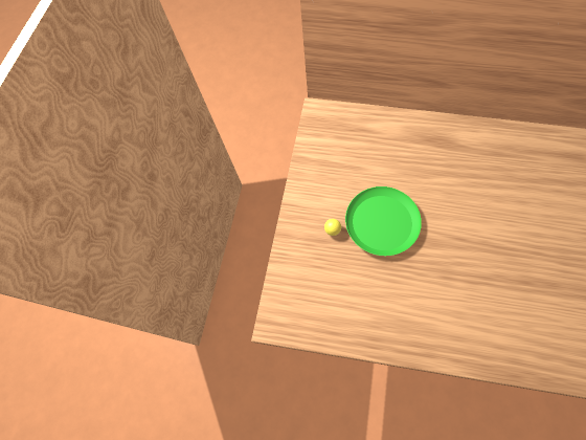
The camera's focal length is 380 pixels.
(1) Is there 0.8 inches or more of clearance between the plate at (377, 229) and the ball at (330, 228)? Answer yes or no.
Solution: No
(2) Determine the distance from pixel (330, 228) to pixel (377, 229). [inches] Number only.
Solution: 5.1
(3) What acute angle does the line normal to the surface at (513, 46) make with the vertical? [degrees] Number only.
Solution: 90
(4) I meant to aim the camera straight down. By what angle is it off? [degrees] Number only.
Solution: 24
